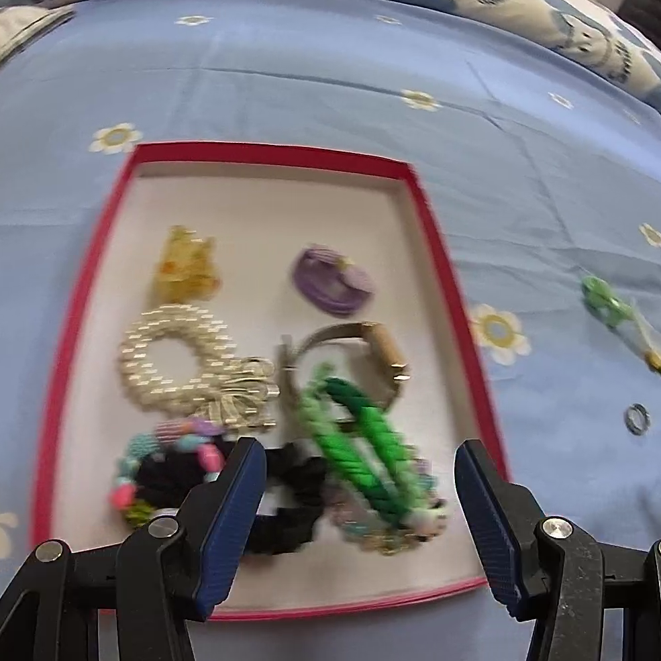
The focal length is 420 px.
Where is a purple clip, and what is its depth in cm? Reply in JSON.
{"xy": [331, 280], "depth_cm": 24.5}
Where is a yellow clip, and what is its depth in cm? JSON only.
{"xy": [186, 267], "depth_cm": 20.7}
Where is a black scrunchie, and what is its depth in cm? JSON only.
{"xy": [286, 505], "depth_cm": 17.2}
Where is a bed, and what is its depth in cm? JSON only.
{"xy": [313, 96], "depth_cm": 36.3}
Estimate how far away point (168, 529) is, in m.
0.07
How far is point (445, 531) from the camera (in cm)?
18.8
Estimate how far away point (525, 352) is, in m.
0.27
